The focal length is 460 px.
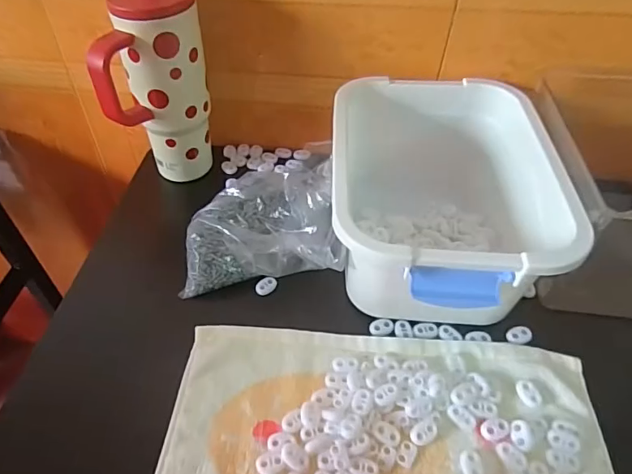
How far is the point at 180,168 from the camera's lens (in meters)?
0.55

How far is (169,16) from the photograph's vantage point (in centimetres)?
42.0

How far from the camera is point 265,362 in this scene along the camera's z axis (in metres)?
0.41

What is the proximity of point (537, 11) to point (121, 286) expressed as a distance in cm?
52.2

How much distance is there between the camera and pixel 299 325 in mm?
523

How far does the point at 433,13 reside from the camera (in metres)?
0.48

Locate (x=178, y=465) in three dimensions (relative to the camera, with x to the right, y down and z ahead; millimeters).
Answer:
(-107, 175, 346)

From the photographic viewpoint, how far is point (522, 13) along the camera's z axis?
0.47 m

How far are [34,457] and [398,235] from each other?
0.41 m

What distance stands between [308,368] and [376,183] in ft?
0.76

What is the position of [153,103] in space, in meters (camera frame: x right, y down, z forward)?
(-0.175, -0.143, 0.477)

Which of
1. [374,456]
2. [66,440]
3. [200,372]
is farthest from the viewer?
[66,440]

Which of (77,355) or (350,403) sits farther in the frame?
(77,355)

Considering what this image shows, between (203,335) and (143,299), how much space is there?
0.526 feet

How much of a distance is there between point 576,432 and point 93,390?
447 millimetres

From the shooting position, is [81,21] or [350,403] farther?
[81,21]

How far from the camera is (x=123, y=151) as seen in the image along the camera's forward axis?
25.49 inches

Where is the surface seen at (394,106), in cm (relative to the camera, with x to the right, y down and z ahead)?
(8.3, -14.3, 51.7)

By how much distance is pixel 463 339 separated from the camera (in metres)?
0.44

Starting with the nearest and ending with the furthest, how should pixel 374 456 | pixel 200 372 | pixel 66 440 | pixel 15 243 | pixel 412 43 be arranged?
1. pixel 374 456
2. pixel 200 372
3. pixel 66 440
4. pixel 412 43
5. pixel 15 243

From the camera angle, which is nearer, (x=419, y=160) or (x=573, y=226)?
(x=573, y=226)

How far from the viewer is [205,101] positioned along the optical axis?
51.3cm

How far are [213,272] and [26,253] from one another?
50.9 cm
